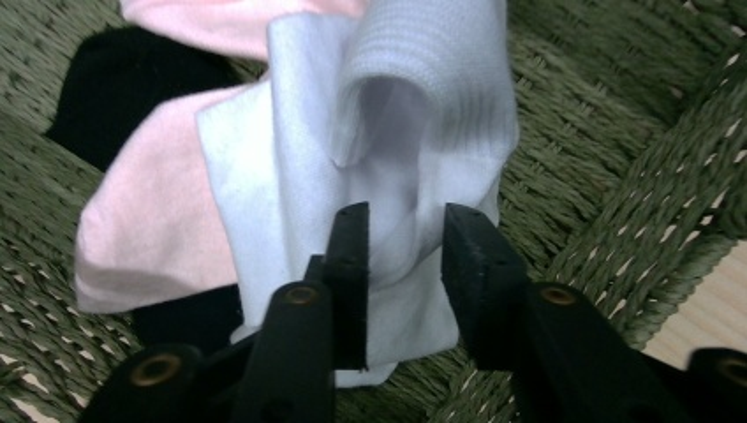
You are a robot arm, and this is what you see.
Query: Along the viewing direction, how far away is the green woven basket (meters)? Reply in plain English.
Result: Along the camera's viewing axis, the green woven basket is 0.159 m out.
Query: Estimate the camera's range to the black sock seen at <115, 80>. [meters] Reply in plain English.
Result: From the viewpoint of this photo, the black sock seen at <115, 80> is 0.168 m away.
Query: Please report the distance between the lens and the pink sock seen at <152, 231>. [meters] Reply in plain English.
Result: The depth at the pink sock seen at <152, 231> is 0.150 m.
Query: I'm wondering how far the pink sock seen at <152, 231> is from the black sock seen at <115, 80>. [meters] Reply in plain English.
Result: The estimated distance from the pink sock seen at <152, 231> to the black sock seen at <115, 80> is 0.074 m.
